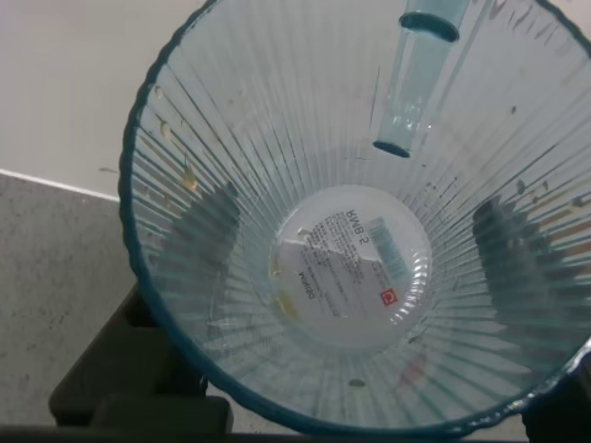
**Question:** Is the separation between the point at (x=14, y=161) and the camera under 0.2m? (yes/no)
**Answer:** No.

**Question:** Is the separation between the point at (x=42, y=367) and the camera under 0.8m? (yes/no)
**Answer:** Yes.

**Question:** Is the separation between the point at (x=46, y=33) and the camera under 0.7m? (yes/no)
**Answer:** Yes.

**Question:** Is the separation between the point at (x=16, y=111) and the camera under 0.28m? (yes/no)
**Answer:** No.

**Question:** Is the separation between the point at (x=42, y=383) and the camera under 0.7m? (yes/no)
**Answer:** Yes.

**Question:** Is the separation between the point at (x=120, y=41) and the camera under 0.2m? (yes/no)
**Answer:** No.

